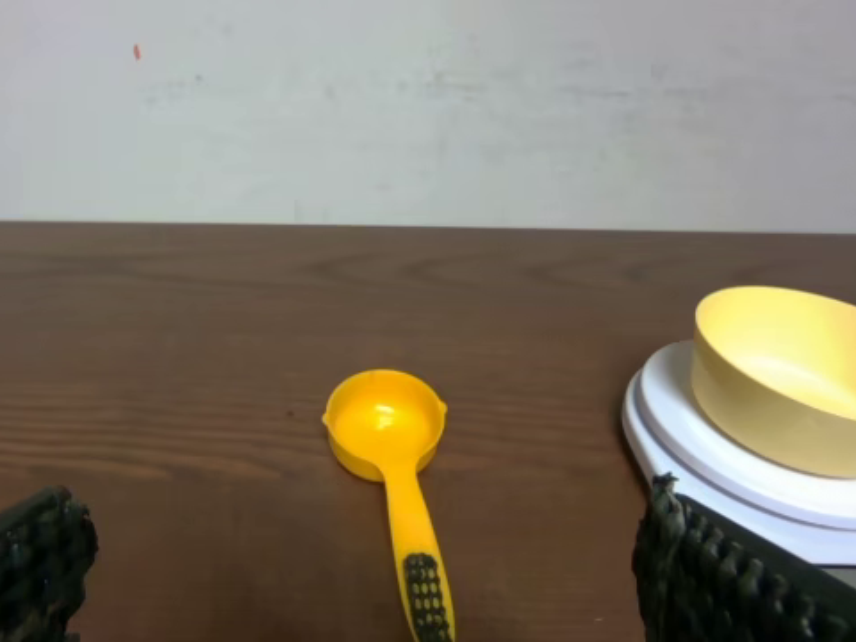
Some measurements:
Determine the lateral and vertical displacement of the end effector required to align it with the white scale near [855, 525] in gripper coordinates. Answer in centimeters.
The in-plane displacement from the gripper axis to the white scale near [855, 525] amounts to 22.2 cm to the right and 12.6 cm down.
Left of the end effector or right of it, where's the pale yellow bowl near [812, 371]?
It's right for the pale yellow bowl near [812, 371].
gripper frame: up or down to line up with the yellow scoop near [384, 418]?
In the gripper's frame, pointing straight at the yellow scoop near [384, 418] requires the gripper to move down.
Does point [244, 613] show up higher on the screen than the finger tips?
No.
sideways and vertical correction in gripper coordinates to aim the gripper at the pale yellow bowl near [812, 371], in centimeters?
The gripper should go 25.4 cm to the right and 9.8 cm down.
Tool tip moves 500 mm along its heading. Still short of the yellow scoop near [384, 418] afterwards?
No.
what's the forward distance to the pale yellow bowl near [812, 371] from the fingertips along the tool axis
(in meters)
Roughly 0.212 m ahead of the tips.
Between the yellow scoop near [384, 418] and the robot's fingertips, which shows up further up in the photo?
In the photo, the yellow scoop near [384, 418] appears further up.
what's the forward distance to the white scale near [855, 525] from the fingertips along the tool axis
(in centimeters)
12.3 cm forward.
